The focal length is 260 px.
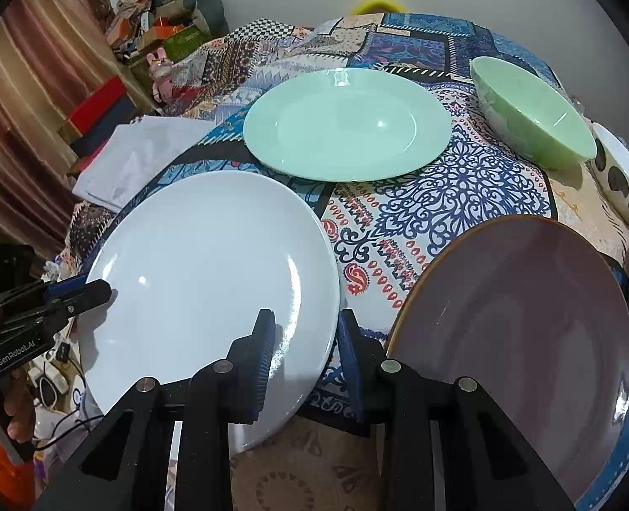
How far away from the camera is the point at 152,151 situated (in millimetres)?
483

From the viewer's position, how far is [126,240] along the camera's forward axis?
0.552 feet

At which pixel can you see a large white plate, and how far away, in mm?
(210, 271), 153 mm

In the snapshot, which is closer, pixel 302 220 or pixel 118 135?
pixel 302 220

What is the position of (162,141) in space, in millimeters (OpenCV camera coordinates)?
(-344, -262, 476)

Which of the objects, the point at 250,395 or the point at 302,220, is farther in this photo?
the point at 302,220

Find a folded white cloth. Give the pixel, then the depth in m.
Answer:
(139, 163), 0.480 m

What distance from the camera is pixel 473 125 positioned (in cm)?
17.4

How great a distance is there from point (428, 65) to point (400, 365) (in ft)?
1.78

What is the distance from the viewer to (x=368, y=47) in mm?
433

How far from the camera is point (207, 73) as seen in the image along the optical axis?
654 millimetres

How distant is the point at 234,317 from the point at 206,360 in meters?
0.03

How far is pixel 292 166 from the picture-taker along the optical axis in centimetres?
17.4

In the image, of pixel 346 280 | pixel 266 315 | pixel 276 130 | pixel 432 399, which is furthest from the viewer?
pixel 276 130

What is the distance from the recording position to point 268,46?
0.62 m

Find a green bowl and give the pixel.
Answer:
[532,113]

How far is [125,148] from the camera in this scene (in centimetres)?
49.4

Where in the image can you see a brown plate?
(519, 342)

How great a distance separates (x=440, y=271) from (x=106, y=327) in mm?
218

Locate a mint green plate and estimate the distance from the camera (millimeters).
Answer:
(348, 123), 206 millimeters

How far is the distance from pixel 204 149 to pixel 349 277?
7.97 inches

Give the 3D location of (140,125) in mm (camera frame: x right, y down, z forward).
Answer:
(-461, -352, 512)
